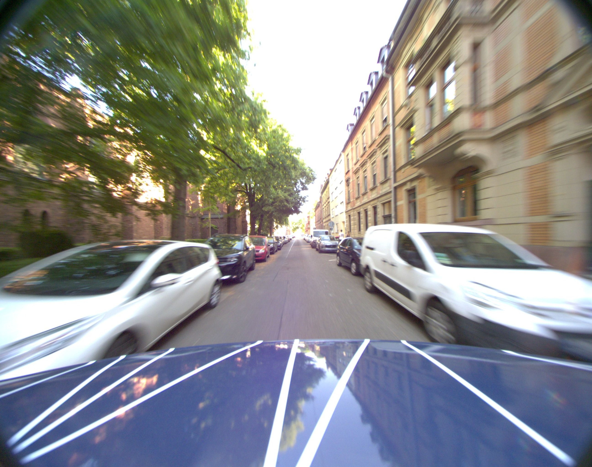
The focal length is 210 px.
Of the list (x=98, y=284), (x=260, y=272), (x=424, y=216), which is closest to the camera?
(x=98, y=284)

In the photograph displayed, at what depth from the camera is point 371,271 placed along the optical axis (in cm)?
507

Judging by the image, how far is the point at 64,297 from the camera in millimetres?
2506

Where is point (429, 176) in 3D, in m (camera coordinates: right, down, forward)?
(5.55, -2.47, 8.72)

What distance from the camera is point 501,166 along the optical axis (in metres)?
6.27

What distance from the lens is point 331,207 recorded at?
122 ft

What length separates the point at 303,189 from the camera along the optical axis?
2954 centimetres

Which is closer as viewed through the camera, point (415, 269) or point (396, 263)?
point (415, 269)

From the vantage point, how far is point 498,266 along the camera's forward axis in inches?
122

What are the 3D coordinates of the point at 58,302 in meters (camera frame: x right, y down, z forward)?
(-2.62, 0.73, 2.28)

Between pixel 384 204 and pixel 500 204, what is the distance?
9.23 metres

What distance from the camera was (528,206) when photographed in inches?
220

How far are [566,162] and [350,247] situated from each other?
20.1 ft

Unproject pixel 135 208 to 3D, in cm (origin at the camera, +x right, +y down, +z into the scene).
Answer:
(-630, -106, 811)

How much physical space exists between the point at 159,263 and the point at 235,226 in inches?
1544

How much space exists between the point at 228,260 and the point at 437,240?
17.9ft

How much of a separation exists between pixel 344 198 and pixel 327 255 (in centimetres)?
1318

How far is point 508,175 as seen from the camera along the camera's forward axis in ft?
19.9

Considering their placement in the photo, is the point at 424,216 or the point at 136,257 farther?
the point at 424,216

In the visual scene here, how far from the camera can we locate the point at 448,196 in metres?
8.49

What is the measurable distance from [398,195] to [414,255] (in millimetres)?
10708

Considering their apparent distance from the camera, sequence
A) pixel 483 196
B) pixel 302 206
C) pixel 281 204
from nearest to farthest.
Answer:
pixel 483 196
pixel 281 204
pixel 302 206

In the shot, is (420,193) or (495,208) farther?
(420,193)
